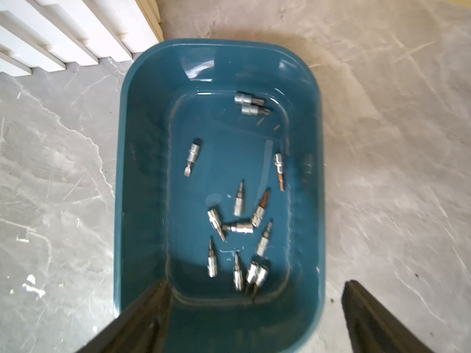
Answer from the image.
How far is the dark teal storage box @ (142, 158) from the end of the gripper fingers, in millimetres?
156
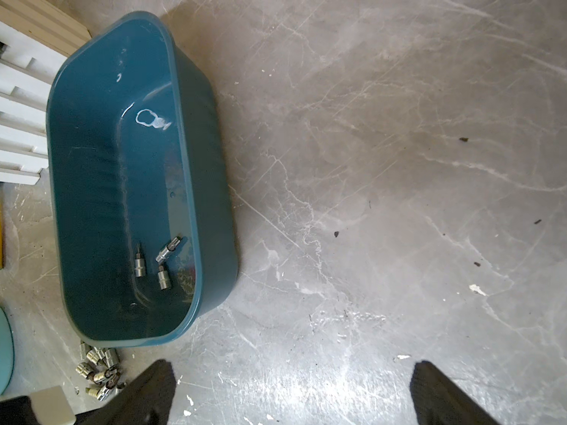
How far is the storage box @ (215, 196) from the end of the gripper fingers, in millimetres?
155
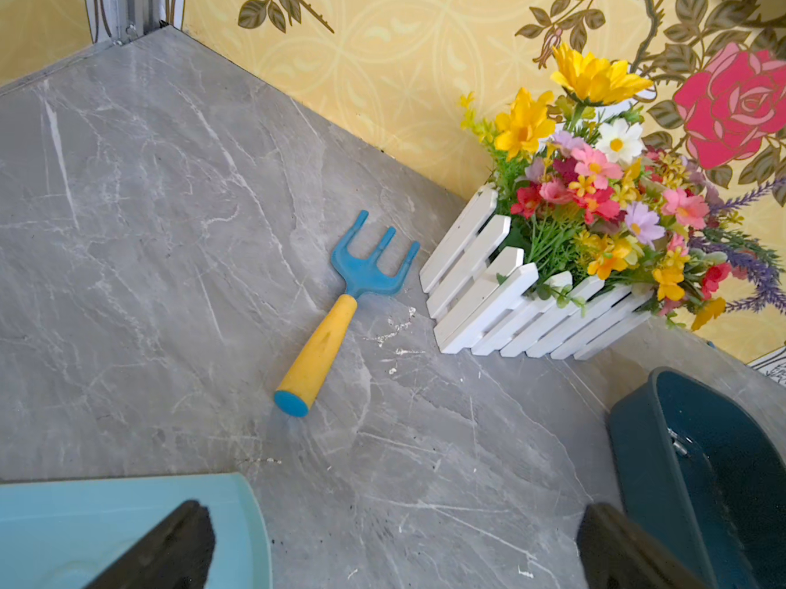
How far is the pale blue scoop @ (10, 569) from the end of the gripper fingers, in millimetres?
192
